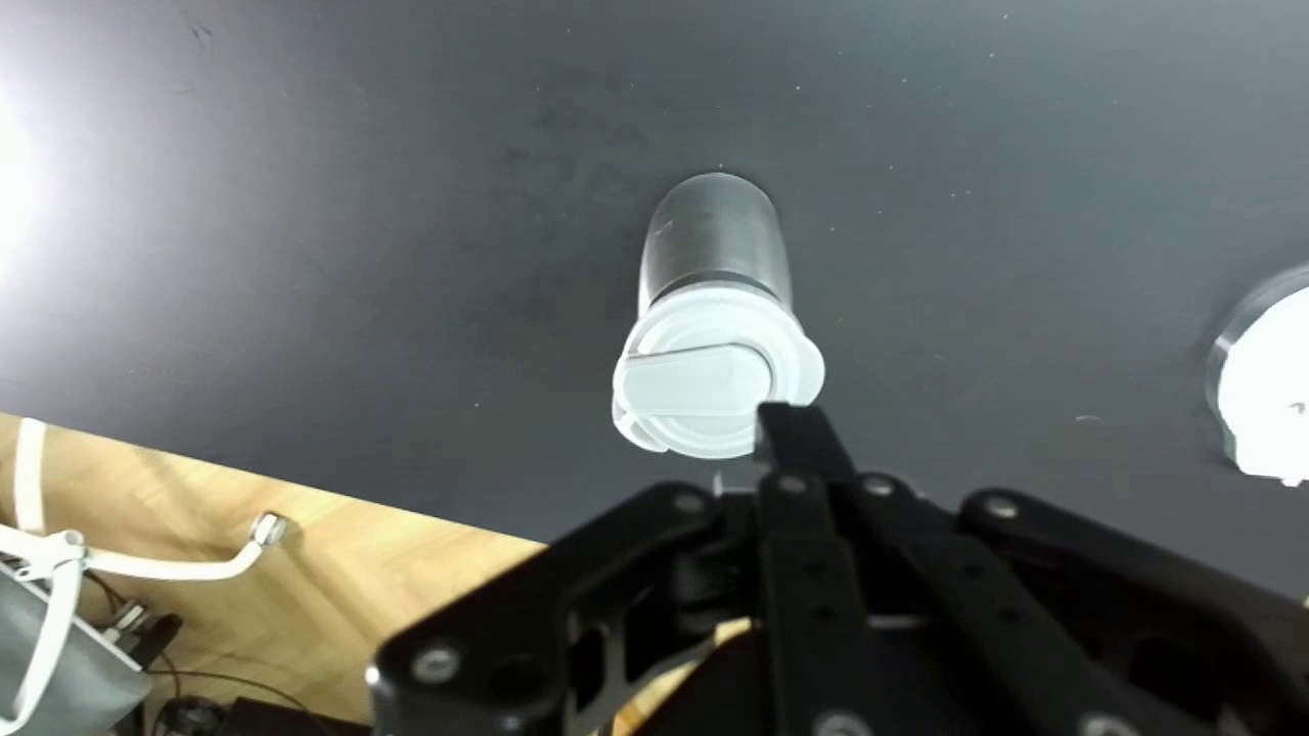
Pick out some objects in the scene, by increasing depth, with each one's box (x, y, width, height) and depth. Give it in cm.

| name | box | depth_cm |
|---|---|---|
| white round lid container | [613, 282, 212, 177] | 33.8 |
| white round lid container | [1212, 288, 97, 199] | 56.2 |
| white office chair | [0, 419, 287, 317] | 117.7 |

